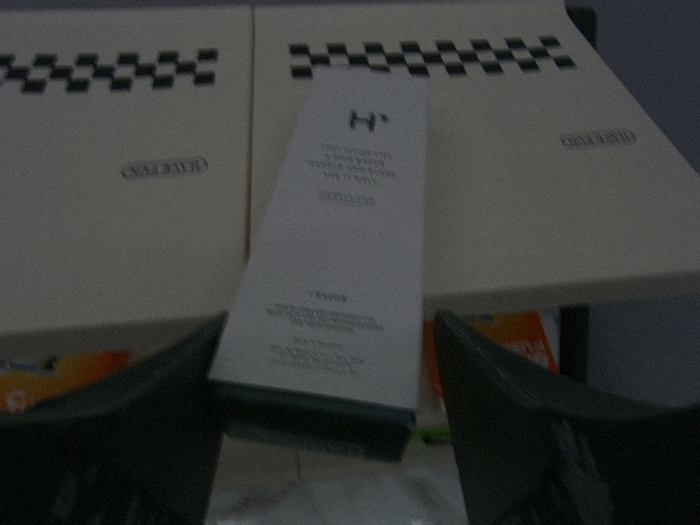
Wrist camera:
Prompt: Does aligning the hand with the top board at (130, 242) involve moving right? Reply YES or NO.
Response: NO

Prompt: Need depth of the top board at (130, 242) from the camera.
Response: about 18.3 centimeters

